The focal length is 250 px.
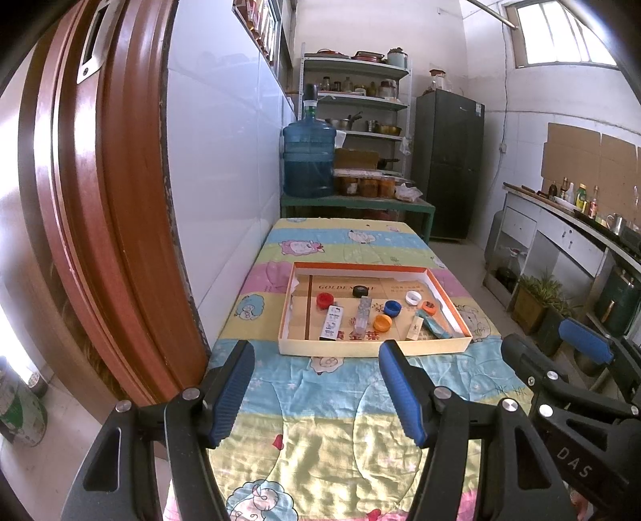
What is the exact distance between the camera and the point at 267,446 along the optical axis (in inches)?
8.54

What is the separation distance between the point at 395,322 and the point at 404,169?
6.796 ft

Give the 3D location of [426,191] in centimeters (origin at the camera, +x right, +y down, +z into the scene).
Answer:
(98.4, -79.4, 196.6)

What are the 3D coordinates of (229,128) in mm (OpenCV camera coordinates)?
(-157, -270, 359)

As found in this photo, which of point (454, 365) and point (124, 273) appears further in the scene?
point (454, 365)

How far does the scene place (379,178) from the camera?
1178mm

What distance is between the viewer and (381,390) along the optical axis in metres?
0.287

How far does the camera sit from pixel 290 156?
1.096 m

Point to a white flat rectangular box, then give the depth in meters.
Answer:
(332,322), 0.381 meters

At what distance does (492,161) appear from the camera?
67.48 inches

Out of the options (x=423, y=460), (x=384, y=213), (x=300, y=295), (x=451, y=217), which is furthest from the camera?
(x=451, y=217)

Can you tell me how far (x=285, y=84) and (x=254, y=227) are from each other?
84.78 inches

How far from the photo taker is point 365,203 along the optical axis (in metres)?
1.169

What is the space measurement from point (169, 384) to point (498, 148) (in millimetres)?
2694

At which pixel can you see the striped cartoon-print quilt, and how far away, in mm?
(321, 401), 273 mm

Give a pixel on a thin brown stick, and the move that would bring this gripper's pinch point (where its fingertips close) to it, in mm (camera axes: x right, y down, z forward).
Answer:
[309, 309], offset (-14, 17, 292)

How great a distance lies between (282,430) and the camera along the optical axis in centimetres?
23.6

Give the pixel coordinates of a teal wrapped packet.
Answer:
[437,326]

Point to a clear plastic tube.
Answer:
[362, 314]

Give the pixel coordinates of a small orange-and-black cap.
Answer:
(428, 307)

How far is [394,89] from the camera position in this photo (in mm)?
1838

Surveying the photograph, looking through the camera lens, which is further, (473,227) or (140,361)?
(473,227)

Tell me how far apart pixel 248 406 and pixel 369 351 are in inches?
7.01
